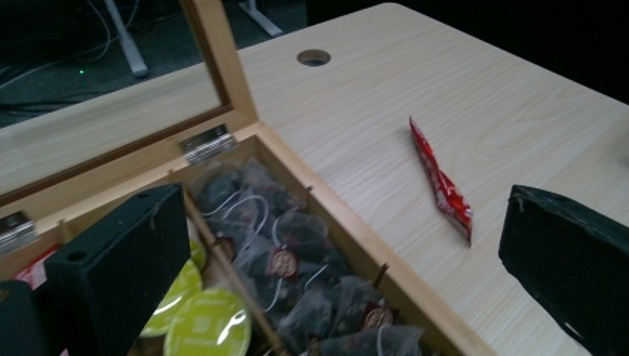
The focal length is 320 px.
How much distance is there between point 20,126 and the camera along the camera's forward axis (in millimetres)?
369

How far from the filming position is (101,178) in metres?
0.21

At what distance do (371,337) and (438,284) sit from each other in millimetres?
103

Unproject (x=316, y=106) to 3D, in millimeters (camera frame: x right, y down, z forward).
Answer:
(3, -89, 396)

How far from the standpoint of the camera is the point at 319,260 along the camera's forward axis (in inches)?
8.05

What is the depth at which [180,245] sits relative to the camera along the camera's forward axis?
8.6 cm

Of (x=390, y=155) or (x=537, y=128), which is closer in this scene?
(x=390, y=155)

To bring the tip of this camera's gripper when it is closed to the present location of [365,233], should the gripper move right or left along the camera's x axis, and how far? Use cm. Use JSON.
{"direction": "right", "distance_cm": 2.1}

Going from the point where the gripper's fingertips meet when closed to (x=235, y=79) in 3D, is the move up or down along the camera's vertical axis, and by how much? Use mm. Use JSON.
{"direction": "up", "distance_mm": 82}

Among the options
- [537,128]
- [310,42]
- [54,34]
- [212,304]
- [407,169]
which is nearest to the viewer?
[212,304]

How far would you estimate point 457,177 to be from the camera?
1.058ft

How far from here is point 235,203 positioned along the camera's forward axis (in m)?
0.23

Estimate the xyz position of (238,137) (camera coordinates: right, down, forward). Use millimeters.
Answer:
(-59, -32, 249)

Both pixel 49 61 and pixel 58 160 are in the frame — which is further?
pixel 49 61

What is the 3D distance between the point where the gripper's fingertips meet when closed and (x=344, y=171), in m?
0.21

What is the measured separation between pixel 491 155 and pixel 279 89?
0.864 feet

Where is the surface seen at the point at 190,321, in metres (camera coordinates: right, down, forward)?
(-0.074, 0.085, 0.190)

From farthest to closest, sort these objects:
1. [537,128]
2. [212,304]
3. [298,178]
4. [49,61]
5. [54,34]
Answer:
[54,34], [49,61], [537,128], [298,178], [212,304]

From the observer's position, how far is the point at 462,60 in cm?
47.3

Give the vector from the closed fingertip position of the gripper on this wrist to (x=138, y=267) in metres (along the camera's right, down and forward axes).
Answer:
(-0.048, 0.012, -0.044)

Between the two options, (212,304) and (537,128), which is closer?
(212,304)

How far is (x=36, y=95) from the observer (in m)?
1.51

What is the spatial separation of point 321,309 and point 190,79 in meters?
0.37

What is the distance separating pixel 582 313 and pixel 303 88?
39.0cm

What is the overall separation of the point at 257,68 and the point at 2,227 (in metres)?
0.34

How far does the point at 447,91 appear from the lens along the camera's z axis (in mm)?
420

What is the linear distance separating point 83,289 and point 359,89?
1.319ft
